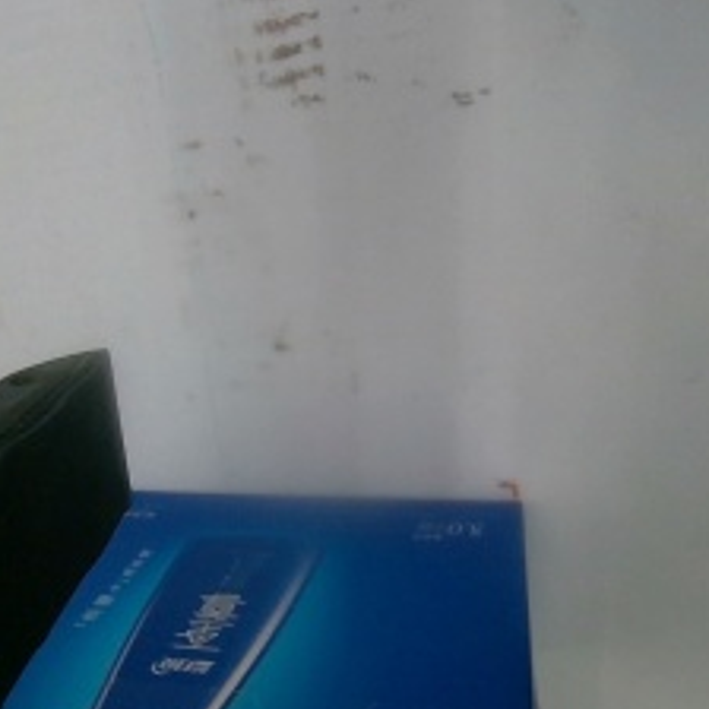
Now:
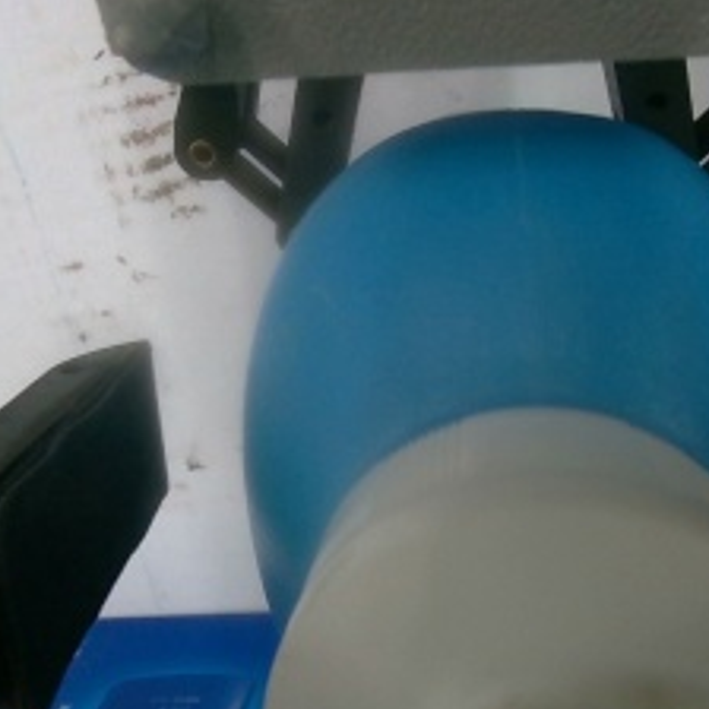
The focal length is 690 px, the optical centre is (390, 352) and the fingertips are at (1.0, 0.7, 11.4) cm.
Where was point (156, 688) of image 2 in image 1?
[232, 543]
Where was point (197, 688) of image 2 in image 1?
[271, 546]
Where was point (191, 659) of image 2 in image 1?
[262, 524]
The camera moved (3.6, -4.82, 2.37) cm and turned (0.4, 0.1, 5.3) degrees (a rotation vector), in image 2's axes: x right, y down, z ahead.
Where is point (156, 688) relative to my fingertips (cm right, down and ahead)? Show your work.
In image 1: (232, 543)
Lens distortion: small
Without the rotation = (232, 543) rotated by (-0.4, -0.1, -5.3) degrees = (249, 562)
Disparity in y = 562 − 688 = -126 px
Pixels from centre = 562 − 352 = 210 px
Depth = (focal length × move down − pixels from centre × move ahead) ÷ disparity = (690 × (-4.82) − 210 × 2.37) ÷ (-126) = (-3325.8 − 497.7) ÷ (-126) = -3823.5 ÷ (-126) = 30.3 cm
Right of the camera ≈ -10.4 cm
Down from the camera ≈ 15.0 cm
From the fingertips = (right, down, depth) − fingertips = (-10.4, 15.0, 30.3) − (1.0, 0.7, 11.4) = (-11.4, 14.3, 18.9) cm
Is that point where the fingertips would close? no
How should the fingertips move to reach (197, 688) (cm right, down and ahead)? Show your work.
In image 1: (271, 546)
Lens distortion: small
Without the rotation = (271, 546) rotated by (-0.4, -0.1, -5.3) degrees = (288, 562)
Disparity in y = 562 − 688 = -126 px
Pixels from centre = 562 − 352 = 210 px
Depth = (focal length × move down − pixels from centre × move ahead) ÷ disparity = (690 × (-4.82) − 210 × 2.37) ÷ (-126) = (-3325.8 − 497.7) ÷ (-126) = -3823.5 ÷ (-126) = 30.3 cm
Right of the camera = (x − centre x) × depth ÷ focal length = (197 − 390) × 30.3 ÷ 690 = -8.5 cm
Down from the camera = (y − centre y) × depth ÷ focal length = (688 − 352) × 30.3 ÷ 690 = 14.8 cm
From the fingertips = (right, down, depth) − fingertips = (-8.5, 14.8, 30.3) − (1.0, 0.7, 11.4) = (-9.5, 14.1, 18.9) cm
Is that point where the fingertips would close? no
